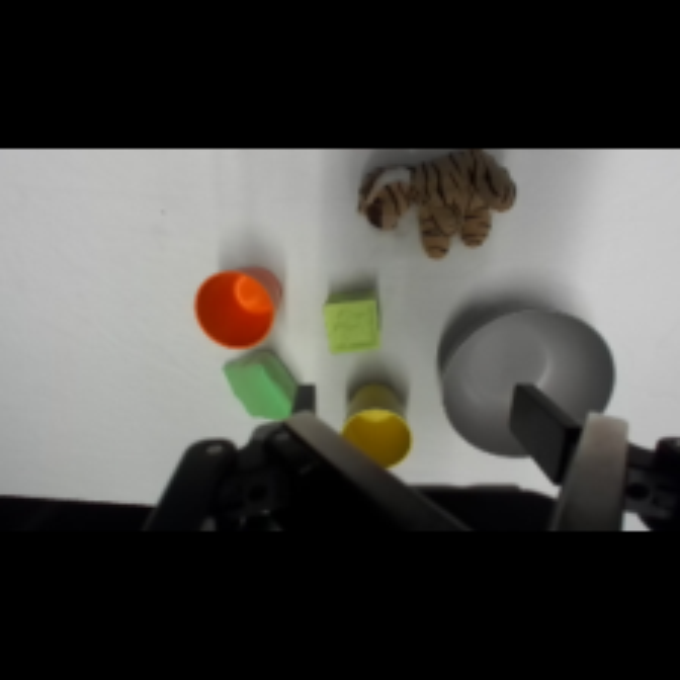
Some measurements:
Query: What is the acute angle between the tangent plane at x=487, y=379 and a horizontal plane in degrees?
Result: 2 deg
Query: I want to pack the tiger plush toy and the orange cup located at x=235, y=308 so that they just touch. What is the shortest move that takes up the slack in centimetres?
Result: 11.2cm
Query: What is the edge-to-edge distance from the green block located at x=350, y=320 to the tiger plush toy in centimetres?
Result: 6.4cm
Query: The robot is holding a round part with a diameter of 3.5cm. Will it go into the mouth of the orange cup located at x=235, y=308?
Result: yes
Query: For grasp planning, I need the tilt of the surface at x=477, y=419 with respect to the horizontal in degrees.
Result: 60 deg
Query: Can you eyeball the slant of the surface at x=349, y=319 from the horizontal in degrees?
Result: 1 deg
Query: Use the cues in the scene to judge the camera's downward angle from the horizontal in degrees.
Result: 70 deg
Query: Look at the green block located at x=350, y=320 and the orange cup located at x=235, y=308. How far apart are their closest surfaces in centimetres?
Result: 4.9cm
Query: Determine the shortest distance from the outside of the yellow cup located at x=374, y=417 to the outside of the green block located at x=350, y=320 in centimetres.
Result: 5.6cm
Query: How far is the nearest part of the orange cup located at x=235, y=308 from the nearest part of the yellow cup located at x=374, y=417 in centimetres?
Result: 12.2cm
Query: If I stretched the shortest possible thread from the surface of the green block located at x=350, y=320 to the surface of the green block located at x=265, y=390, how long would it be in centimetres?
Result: 7.1cm
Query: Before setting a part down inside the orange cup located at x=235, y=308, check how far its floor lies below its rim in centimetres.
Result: 7.4cm
